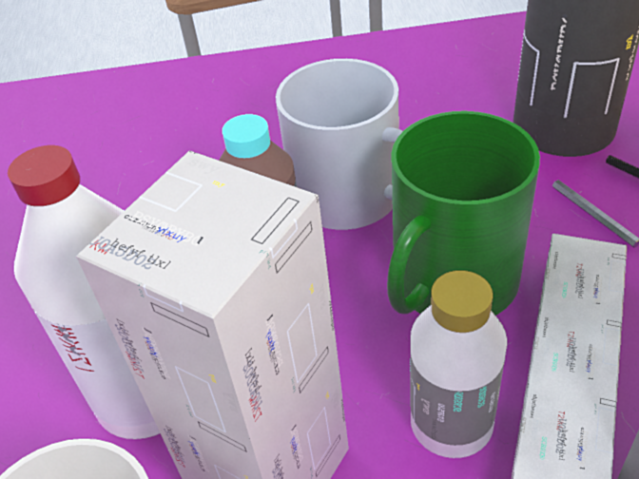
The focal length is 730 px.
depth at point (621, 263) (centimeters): 48.1
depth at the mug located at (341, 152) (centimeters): 52.2
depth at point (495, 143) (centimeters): 49.0
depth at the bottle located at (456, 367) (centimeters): 37.3
